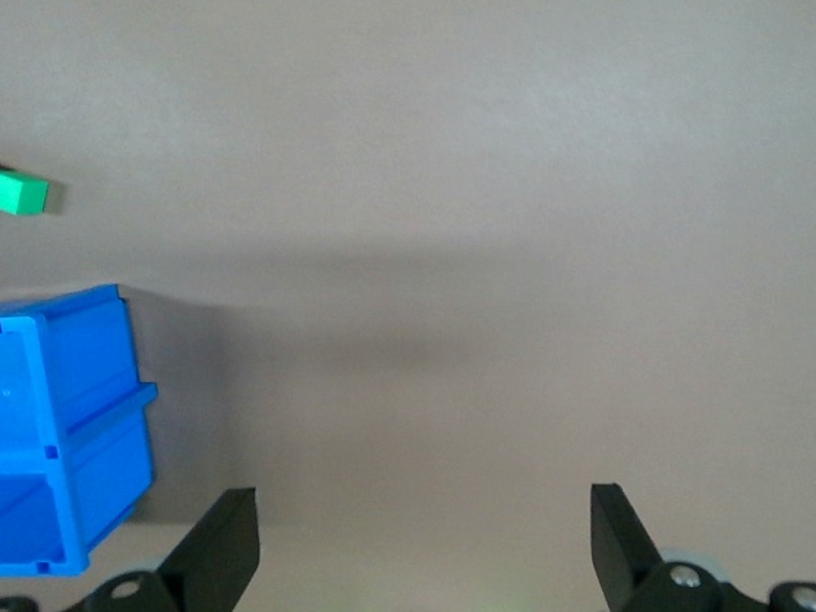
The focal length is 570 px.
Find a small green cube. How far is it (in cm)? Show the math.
Pixel: (16, 192)
Endpoints: (11, 213), (20, 173)
Size in the image = √((20 - 11)² + (213 - 173)²) = 41 px
Physical size ≈ 4.2 cm
Distance = focal length × physical size / size in the image = 570 × 4.2 / 41 = 58.4 cm
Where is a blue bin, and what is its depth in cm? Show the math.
Pixel: (69, 441)
Endpoints: (73, 295), (73, 574)
Size in the image = 574 - 295 = 279 px
Physical size ≈ 26.1 cm
Distance = focal length × physical size / size in the image = 570 × 26.1 / 279 = 53.3 cm
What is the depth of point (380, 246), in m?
0.594
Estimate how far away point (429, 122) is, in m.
0.564
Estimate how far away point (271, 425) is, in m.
0.646
